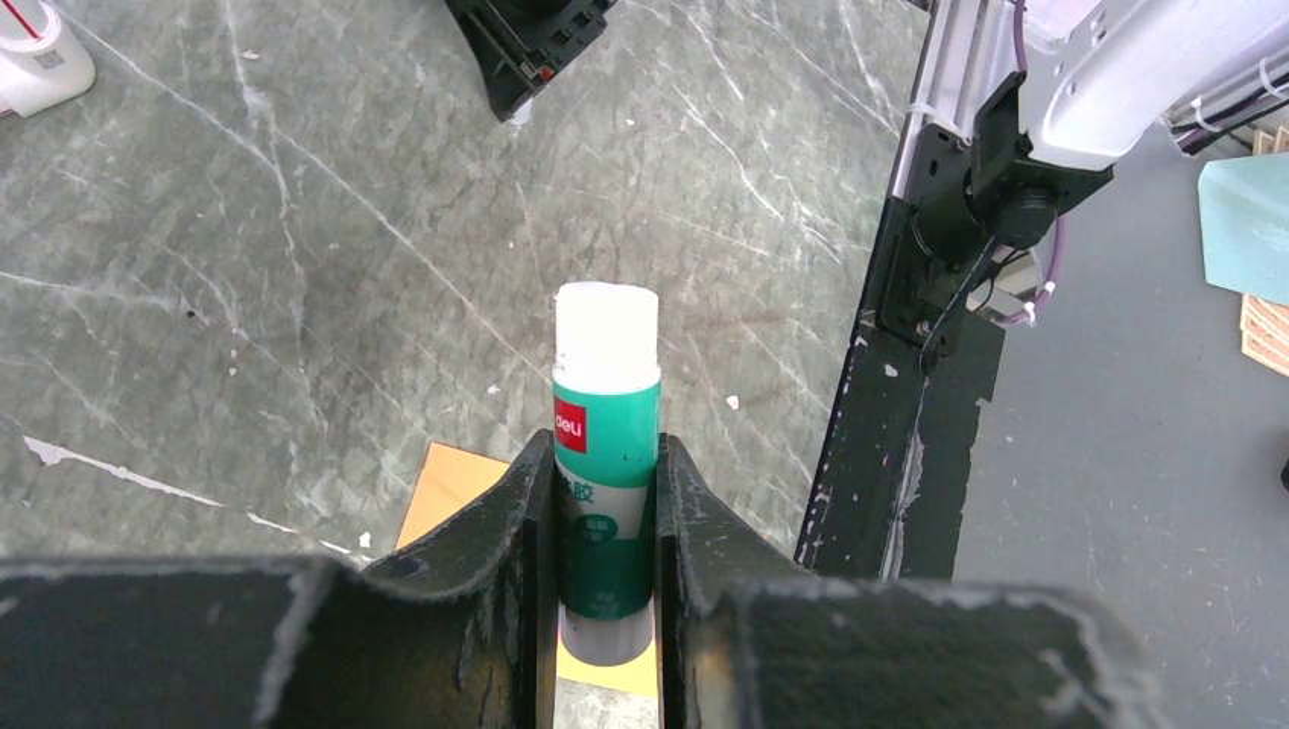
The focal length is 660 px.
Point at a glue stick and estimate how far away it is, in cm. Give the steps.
Location: (605, 315)
Edge pixels: (560, 473), (652, 473)
Span in pixels = 652 - 560 = 92 px
True span ≈ 1.6 cm
Distance = focal length × true span / span in pixels = 660 × 1.6 / 92 = 11.5 cm
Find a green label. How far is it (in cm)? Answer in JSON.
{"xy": [605, 424], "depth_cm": 11.1}
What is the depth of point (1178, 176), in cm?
63.9
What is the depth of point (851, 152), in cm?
53.5
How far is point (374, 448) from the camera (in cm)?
38.1
